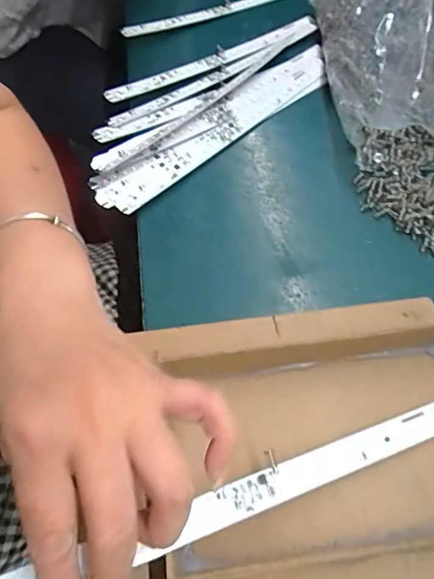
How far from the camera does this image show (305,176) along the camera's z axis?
0.406m

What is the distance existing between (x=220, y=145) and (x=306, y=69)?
0.147 meters

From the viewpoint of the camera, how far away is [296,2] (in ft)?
1.757

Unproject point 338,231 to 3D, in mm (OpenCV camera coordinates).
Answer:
(102, -51, 374)

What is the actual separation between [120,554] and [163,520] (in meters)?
0.020

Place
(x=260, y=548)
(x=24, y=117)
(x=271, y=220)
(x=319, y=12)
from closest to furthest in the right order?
(x=260, y=548) → (x=24, y=117) → (x=271, y=220) → (x=319, y=12)

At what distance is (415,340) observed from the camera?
303 mm

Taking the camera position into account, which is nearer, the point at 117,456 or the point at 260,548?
the point at 117,456

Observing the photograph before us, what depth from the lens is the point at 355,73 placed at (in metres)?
0.410

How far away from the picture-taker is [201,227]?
0.378 meters

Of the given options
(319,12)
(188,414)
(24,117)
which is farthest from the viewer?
(319,12)

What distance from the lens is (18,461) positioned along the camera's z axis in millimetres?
175

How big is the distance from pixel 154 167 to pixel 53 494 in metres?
0.286

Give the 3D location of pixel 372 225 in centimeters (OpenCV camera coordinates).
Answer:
(13.2, -5.6, 37.8)

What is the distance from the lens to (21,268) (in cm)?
24.3

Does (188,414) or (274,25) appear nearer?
(188,414)

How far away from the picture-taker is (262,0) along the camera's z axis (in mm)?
542

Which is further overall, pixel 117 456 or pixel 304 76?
pixel 304 76

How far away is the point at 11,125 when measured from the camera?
31.4 cm

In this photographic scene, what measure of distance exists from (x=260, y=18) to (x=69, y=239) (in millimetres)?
429

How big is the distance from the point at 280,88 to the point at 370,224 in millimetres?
185

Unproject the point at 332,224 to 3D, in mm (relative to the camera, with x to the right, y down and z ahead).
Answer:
(98, -57, 377)
